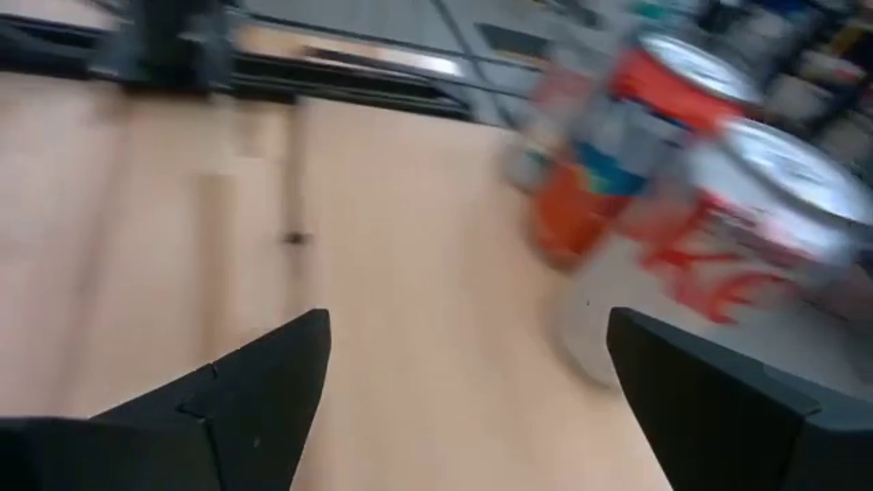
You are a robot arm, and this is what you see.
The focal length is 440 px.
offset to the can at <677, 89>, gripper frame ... Right 9cm, up 5cm, forward 11cm.
